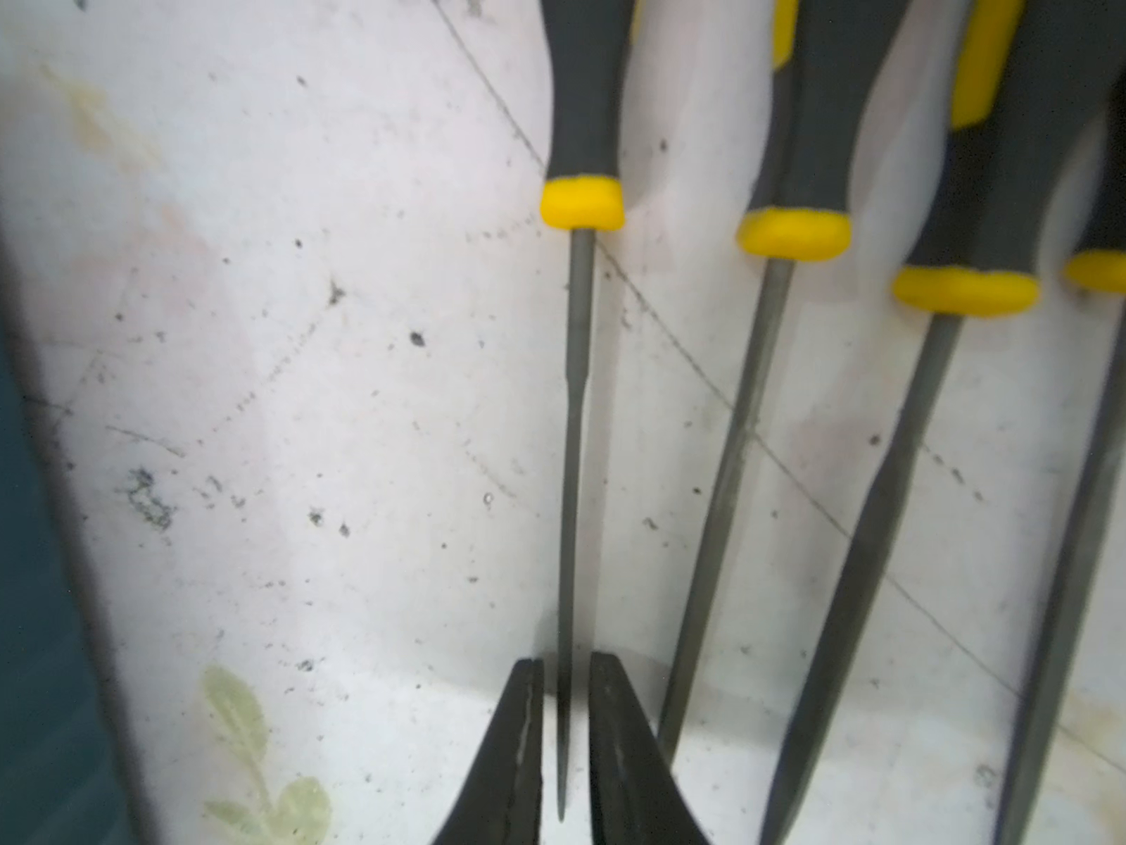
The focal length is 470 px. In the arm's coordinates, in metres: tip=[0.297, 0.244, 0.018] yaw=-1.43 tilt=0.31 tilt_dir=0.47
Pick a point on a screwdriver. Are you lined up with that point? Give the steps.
Screwdriver: pixel (574, 365)
Where the gripper would land: (564, 676)
Offset right in the image ≈ 0.001 m
Offset up in the image ≈ 0.060 m
Image right, in the arm's axes = (cos(yaw), sin(yaw)) = (cos(-1.43), sin(-1.43)) = (0.140, -0.990)
Image up, in the arm's axes = (-sin(yaw), cos(yaw)) = (0.990, 0.140)
Move = offset right · image right + offset up · image up = 0.001 · (0.140, -0.990) + 0.060 · (0.990, 0.140) = (0.060, 0.007) m
Target = tip + move = (0.297, 0.244) + (0.060, 0.007) = (0.357, 0.251) m
Length of the move = √(0.060² + 0.007²) = 0.060 m
Lined up (within 0.02 m)? 0.060 ≥ 0.02, so no
